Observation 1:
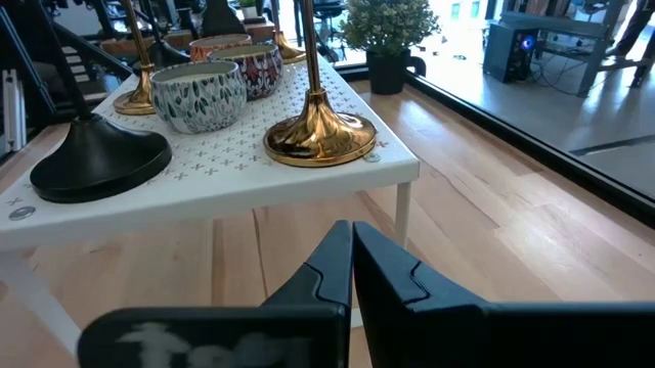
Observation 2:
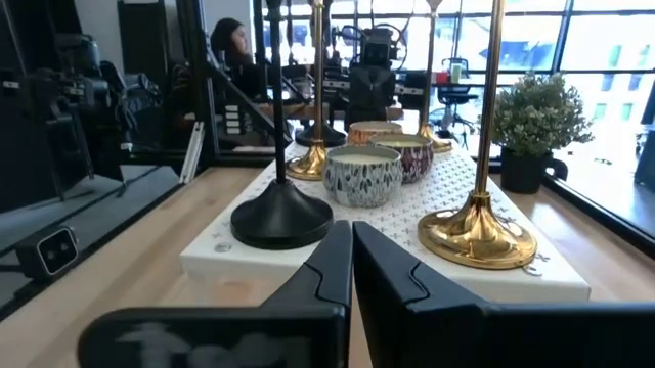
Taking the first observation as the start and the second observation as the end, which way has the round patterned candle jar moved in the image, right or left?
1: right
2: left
1
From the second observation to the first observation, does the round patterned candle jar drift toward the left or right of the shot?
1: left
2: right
1
